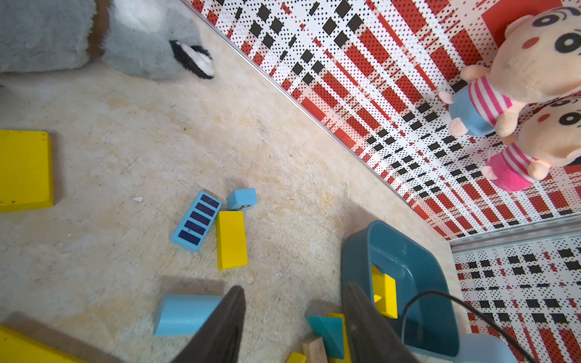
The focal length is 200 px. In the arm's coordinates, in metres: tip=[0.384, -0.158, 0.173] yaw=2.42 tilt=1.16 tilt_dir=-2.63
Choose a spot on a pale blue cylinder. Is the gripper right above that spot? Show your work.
Pale blue cylinder: pixel (185, 314)
Where the gripper would land: (203, 307)
Offset right in the image ≈ -0.015 m
Offset up in the image ≈ -0.006 m
Image right, in the arm's axes = (cos(yaw), sin(yaw)) = (cos(2.42), sin(2.42)) = (-0.751, 0.661)
Image up, in the arm's axes = (-sin(yaw), cos(yaw)) = (-0.661, -0.751)
Move = offset right * image right + offset up * image up = -0.015 * (-0.751, 0.661) + (-0.006) * (-0.661, -0.751) = (0.015, -0.005) m
New position = tip + move = (0.384, -0.158) + (0.015, -0.005) = (0.399, -0.163) m
Distance to move = sqrt(0.015^2 + (-0.005)^2) = 0.016 m
Lined up (within 0.02 m)? 0.016 < 0.02, so yes
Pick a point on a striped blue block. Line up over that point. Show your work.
Striped blue block: pixel (196, 221)
Where the gripper would land: (203, 307)
Offset right in the image ≈ -0.022 m
Offset up in the image ≈ 0.075 m
Image right, in the arm's axes = (cos(yaw), sin(yaw)) = (cos(2.42), sin(2.42)) = (-0.751, 0.661)
Image up, in the arm's axes = (-sin(yaw), cos(yaw)) = (-0.661, -0.751)
Move = offset right * image right + offset up * image up = -0.022 * (-0.751, 0.661) + 0.075 * (-0.661, -0.751) = (-0.033, -0.071) m
New position = tip + move = (0.384, -0.158) + (-0.033, -0.071) = (0.351, -0.229) m
Distance to move = sqrt((-0.033)^2 + (-0.071)^2) = 0.078 m
Lined up before the move (within 0.02 m)? 0.078 >= 0.02, so no
